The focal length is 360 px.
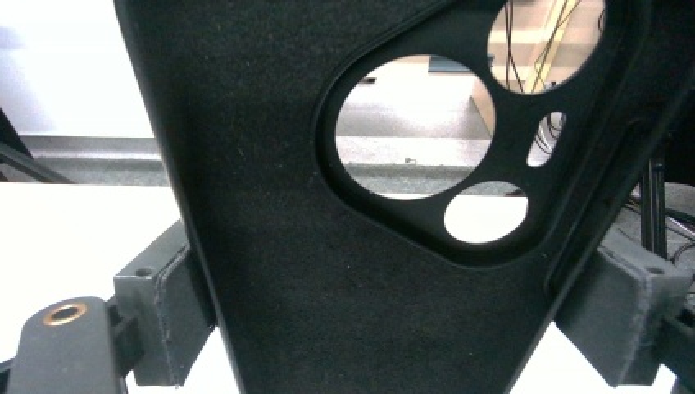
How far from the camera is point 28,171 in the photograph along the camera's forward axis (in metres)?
1.20

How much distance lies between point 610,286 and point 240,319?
3.05 inches

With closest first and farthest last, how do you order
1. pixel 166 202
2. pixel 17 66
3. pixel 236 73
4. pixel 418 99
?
1. pixel 236 73
2. pixel 166 202
3. pixel 17 66
4. pixel 418 99

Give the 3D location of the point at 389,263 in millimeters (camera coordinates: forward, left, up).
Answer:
(70, -8, -13)

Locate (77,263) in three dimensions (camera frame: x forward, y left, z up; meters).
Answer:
(0.277, 0.211, -0.052)

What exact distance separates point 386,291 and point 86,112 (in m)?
1.69

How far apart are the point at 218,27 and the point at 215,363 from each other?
220 millimetres

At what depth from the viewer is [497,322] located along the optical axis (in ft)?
0.25

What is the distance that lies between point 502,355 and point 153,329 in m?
0.08

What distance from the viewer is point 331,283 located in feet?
0.24

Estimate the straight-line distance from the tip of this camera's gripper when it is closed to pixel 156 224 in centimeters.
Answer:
27.3

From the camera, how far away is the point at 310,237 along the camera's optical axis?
0.07 m

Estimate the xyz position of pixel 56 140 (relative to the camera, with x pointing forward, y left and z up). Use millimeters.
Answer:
(1453, 1193, 236)

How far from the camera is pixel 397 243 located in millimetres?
67

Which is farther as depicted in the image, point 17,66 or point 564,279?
point 17,66

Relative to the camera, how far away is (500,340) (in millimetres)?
80

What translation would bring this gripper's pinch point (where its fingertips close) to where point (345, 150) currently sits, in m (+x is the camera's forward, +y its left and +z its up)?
(1.392, 0.014, 0.209)

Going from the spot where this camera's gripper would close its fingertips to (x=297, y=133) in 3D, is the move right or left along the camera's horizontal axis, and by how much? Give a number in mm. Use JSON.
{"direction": "left", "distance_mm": 17}

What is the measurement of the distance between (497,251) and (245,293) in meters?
0.05

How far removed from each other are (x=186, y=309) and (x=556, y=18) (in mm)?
1350

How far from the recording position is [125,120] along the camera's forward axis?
4.563 feet

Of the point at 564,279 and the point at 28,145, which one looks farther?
the point at 28,145

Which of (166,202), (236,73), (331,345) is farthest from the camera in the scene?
(166,202)

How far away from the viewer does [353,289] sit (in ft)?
0.24

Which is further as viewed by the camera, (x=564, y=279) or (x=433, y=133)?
(x=433, y=133)

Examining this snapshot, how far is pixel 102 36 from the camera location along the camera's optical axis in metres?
1.19

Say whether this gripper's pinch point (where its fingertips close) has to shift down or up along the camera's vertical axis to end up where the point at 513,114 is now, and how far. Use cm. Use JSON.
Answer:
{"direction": "up", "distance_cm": 2.1}
